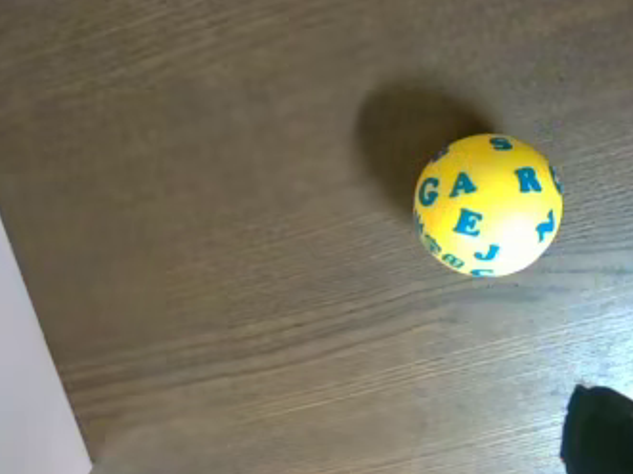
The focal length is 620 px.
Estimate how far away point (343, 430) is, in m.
0.35
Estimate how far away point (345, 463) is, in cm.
35.2
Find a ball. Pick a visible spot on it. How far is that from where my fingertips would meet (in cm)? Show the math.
Where the fingertips would meet: pixel (281, 414), depth: about 9.5 cm
Ball: pixel (486, 215), depth: about 26.1 cm
Forward = object depth - fingertip depth = 26.1 - 9.5 = 16.6 cm
Right of the fingertips: about 8.6 cm
Down from the fingertips: about -2.3 cm
Total distance = sqrt(forward^2 + right^2 + down^2) = sqrt(16.6^2 + 8.6^2 + (-2.3)^2) = 18.8 cm
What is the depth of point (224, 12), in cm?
31.9
